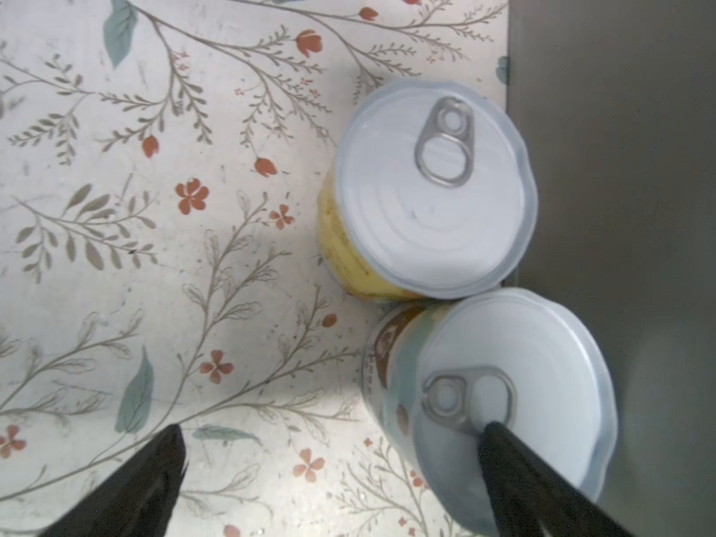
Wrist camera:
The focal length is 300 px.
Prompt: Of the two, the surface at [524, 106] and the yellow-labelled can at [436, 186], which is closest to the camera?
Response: the yellow-labelled can at [436, 186]

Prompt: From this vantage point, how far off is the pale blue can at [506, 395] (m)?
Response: 0.105 m

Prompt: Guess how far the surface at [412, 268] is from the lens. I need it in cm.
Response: 10.4 cm

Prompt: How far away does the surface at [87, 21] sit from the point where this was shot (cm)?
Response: 14.2 cm

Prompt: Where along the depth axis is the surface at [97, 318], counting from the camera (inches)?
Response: 5.0 in

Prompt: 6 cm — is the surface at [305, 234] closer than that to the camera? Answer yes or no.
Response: no

